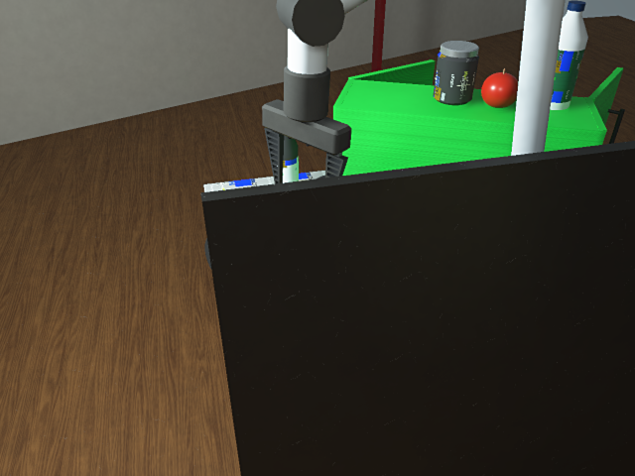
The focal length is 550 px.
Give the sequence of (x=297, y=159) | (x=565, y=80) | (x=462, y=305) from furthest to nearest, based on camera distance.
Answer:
1. (x=297, y=159)
2. (x=565, y=80)
3. (x=462, y=305)

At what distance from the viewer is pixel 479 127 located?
3.487 feet

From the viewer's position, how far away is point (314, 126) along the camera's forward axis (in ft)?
2.383

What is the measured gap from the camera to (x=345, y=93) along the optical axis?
116.8cm

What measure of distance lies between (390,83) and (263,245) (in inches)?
27.54

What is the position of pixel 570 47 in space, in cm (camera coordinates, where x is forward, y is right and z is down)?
(102.4, 47.1, -35.6)

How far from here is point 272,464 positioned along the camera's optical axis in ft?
3.006

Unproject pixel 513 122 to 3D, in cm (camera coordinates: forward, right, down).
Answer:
(104.5, 37.3, -22.0)

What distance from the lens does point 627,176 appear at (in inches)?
29.10

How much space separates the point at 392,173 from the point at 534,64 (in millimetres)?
323

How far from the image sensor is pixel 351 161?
1168 mm

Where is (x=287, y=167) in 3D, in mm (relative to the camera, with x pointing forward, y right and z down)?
(1310, -72, -169)

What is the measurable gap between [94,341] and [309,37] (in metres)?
1.803

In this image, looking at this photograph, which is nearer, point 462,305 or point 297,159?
point 462,305

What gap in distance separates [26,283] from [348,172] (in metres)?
1.843

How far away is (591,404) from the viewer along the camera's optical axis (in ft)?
3.463

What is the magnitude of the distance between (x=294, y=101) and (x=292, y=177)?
618 mm

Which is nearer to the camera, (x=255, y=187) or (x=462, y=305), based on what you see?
(x=255, y=187)

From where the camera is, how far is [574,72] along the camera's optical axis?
105.6 cm

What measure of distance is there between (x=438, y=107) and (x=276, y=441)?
0.703m

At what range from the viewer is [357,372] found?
0.835 metres

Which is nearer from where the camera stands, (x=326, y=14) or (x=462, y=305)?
(x=326, y=14)

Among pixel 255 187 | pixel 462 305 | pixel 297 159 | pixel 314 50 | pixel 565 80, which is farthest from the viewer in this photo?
pixel 297 159
